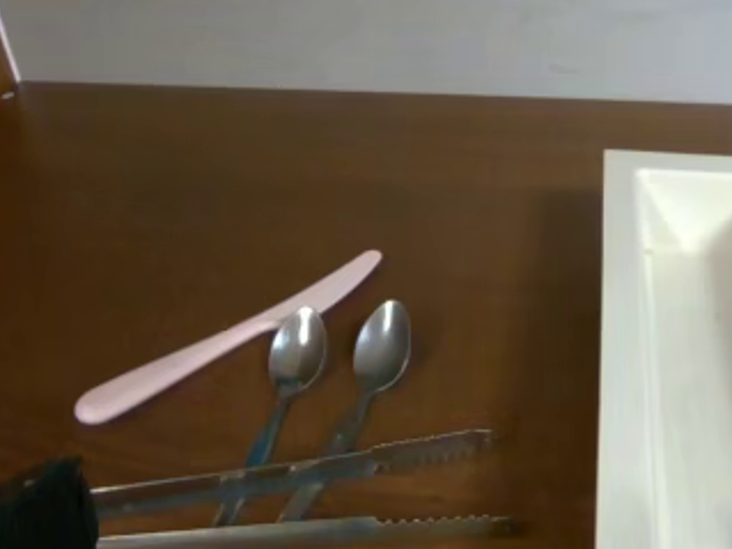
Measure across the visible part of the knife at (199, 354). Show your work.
True size ≈ 16.5 cm
Opposite edges: (76, 416), (374, 267)
Apparent size = √((374 - 76)² + (416 - 267)²) = 333 px
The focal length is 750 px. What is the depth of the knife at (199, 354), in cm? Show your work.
Depth = focal length × true size / apparent size = 750 × 16.5 / 333 = 37.2 cm
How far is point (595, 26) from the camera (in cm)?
57.4
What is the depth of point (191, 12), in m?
0.631
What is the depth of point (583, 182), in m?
0.496
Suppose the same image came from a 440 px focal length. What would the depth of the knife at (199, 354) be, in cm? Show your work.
Depth = focal length × true size / apparent size = 440 × 16.5 / 333 = 21.8 cm
